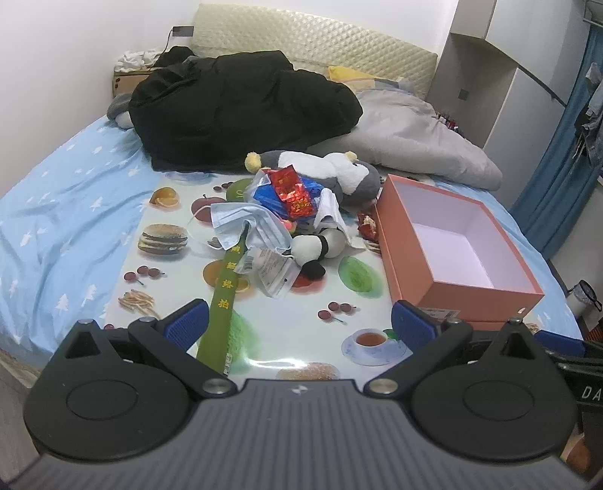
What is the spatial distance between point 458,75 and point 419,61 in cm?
39.7

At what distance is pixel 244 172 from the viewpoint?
2.340ft

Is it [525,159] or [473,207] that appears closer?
[473,207]

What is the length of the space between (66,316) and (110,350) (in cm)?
39.4

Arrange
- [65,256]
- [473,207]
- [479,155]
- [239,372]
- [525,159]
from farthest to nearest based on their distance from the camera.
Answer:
[525,159] > [479,155] > [473,207] > [65,256] > [239,372]

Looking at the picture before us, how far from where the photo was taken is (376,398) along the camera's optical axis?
0.185ft

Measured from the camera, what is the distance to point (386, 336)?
1.394 feet

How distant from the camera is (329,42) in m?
1.65

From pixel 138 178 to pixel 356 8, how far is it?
1927 millimetres

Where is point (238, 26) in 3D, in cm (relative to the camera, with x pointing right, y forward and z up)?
(-43.8, 153.7, 146.6)

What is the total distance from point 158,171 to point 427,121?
130.8 cm

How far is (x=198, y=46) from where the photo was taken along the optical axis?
1.60m

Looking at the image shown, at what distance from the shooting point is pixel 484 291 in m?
0.38

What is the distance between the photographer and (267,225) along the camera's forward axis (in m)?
0.49

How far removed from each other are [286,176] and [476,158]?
96.5 cm

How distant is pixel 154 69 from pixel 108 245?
1585 mm

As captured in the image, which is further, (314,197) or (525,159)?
(525,159)

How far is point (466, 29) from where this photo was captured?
131.0 cm

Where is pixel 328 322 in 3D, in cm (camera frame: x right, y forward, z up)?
(4.3, 42.8, -13.4)

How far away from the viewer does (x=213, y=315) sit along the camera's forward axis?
365 mm

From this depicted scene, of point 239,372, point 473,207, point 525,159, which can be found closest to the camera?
point 239,372

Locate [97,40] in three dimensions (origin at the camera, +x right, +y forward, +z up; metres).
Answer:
(-1.188, 1.002, 1.138)

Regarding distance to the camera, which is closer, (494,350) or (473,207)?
(494,350)
